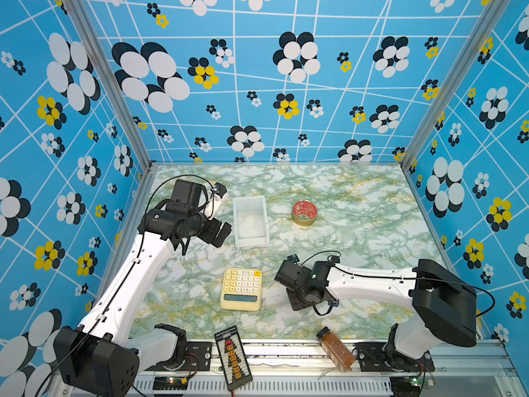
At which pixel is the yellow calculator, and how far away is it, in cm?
(242, 287), 85.3 cm
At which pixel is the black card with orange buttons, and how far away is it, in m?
(229, 346), 0.750 m
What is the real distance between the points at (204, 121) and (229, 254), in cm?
54.2
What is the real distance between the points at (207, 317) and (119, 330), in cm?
46.1
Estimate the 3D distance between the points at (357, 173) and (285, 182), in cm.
32.4
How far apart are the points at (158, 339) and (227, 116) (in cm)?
80.1
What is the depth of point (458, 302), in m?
0.459
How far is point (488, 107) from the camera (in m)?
0.813
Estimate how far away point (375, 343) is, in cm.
76.6
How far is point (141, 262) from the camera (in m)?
0.466
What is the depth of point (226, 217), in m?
1.049
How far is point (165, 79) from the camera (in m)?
0.964
